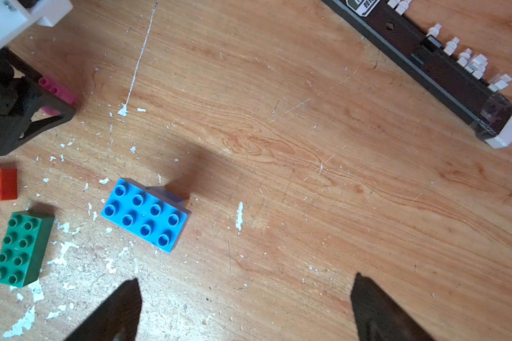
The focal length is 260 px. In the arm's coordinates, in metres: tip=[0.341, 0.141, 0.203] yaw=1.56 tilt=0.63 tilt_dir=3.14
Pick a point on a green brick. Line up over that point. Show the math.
Green brick: at (30, 225)
Where the gripper would land: (248, 226)
Error right in the image: about -0.221 m
Error up in the image: about 0.001 m
Image right, in the arm's axes = (cos(yaw), sin(yaw)) = (cos(1.56), sin(1.56)) = (0.011, 1.000)
Image up, in the arm's axes = (-sin(yaw), cos(yaw)) = (-1.000, 0.011)
Move = error right * image right + error up * image up = -0.221 * (0.011, 1.000) + 0.001 * (-1.000, 0.011) = (-0.003, -0.221) m
Goal = tip + move = (0.341, 0.141) + (-0.003, -0.221) = (0.338, -0.080) m
Length of the move = sqrt((-0.003)^2 + (-0.221)^2) = 0.221 m
Lined up already (within 0.02 m)? 0.221 >= 0.02, so no
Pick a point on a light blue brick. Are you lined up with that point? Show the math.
Light blue brick: at (150, 212)
Where the gripper would land: (248, 226)
Error right in the image: about -0.077 m
Error up in the image: about 0.018 m
Image right, in the arm's axes = (cos(yaw), sin(yaw)) = (cos(1.56), sin(1.56)) = (0.011, 1.000)
Image up, in the arm's axes = (-sin(yaw), cos(yaw)) = (-1.000, 0.011)
Move = error right * image right + error up * image up = -0.077 * (0.011, 1.000) + 0.018 * (-1.000, 0.011) = (-0.019, -0.077) m
Goal = tip + move = (0.341, 0.141) + (-0.019, -0.077) = (0.322, 0.064) m
Length of the move = sqrt((-0.019)^2 + (-0.077)^2) = 0.079 m
Lined up (within 0.02 m)? 0.079 >= 0.02, so no
